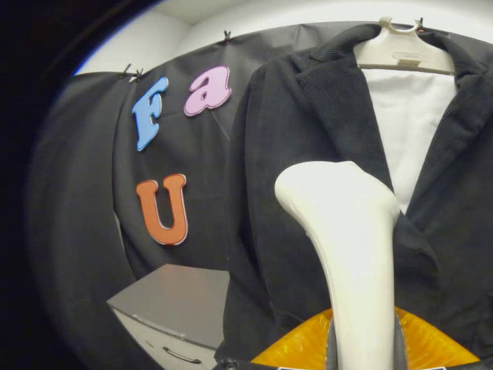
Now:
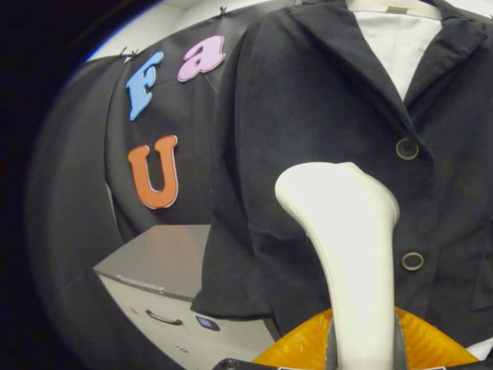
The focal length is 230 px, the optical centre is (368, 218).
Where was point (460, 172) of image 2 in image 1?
[464, 258]
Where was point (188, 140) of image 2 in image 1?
[197, 181]
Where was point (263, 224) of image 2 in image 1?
[286, 307]
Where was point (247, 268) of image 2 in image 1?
[267, 329]
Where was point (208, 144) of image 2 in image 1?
[217, 187]
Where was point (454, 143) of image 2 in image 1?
[461, 231]
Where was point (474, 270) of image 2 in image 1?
[471, 335]
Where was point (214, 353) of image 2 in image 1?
out of view
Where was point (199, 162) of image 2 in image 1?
[209, 204]
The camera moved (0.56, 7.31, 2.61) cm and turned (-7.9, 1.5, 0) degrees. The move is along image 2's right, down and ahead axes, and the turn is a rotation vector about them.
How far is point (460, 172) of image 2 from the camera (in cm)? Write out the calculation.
Match in image 1: (464, 258)
Lens distortion: too large to triangulate
Estimated depth ≈ 22.4 cm
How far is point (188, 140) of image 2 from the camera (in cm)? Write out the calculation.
Match in image 1: (197, 181)
Lens distortion: too large to triangulate
Estimated depth ≈ 53.8 cm
